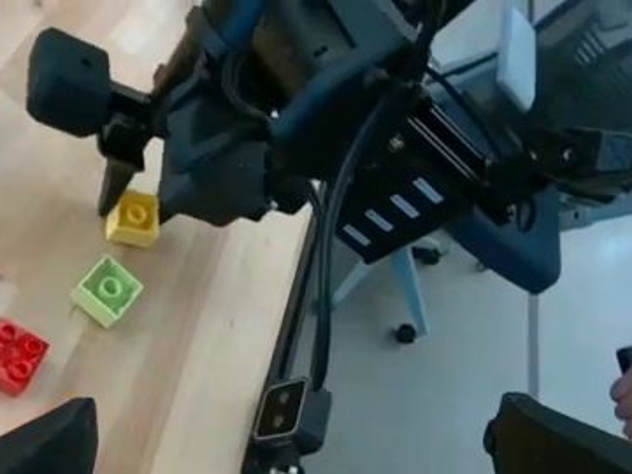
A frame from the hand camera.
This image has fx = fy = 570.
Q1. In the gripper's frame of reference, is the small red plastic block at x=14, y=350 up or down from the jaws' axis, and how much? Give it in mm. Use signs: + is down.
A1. 69

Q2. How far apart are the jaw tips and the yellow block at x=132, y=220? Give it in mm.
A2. 300

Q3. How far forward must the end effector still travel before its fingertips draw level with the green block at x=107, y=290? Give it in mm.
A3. 253

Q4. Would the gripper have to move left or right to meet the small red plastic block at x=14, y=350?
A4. left

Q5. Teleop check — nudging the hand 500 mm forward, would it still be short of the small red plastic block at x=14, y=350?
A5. nope

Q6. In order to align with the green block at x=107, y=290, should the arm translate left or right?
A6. left

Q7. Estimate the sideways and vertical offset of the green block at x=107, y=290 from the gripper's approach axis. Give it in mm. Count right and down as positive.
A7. [-96, 52]

